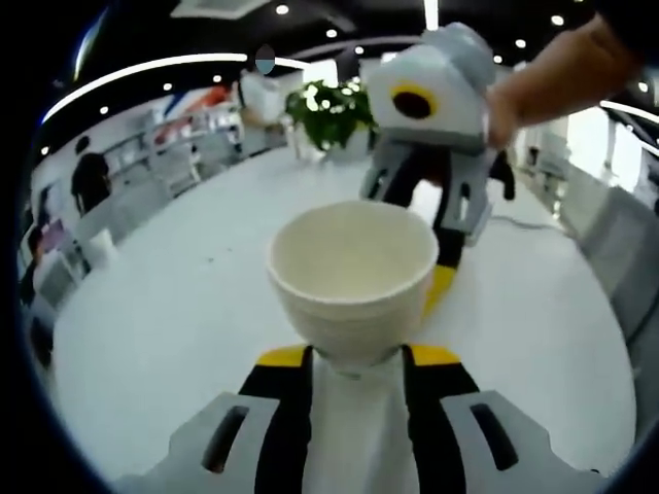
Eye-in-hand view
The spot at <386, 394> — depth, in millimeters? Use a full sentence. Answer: The spot at <386, 394> appears at a camera distance of 135 mm.
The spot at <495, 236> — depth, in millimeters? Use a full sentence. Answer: The spot at <495, 236> appears at a camera distance of 283 mm.
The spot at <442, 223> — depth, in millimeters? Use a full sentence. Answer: The spot at <442, 223> appears at a camera distance of 131 mm.
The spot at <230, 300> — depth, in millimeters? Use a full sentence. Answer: The spot at <230, 300> appears at a camera distance of 221 mm.
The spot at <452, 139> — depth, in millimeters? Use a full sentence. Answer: The spot at <452, 139> appears at a camera distance of 117 mm.
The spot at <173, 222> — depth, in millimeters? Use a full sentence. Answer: The spot at <173, 222> appears at a camera distance of 442 mm.
